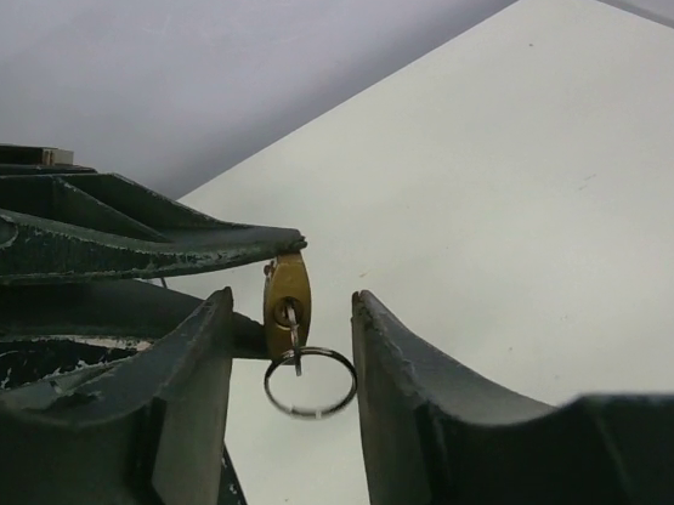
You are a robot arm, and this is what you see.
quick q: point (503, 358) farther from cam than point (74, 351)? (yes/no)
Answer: yes
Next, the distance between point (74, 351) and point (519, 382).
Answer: roughly 16.0 inches
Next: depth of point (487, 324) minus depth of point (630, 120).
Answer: roughly -4.1 inches
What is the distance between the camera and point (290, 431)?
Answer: roughly 19.2 inches
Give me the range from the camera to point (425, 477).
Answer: roughly 2.5 inches
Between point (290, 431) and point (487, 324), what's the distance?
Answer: roughly 8.2 inches
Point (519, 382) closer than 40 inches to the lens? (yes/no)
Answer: yes
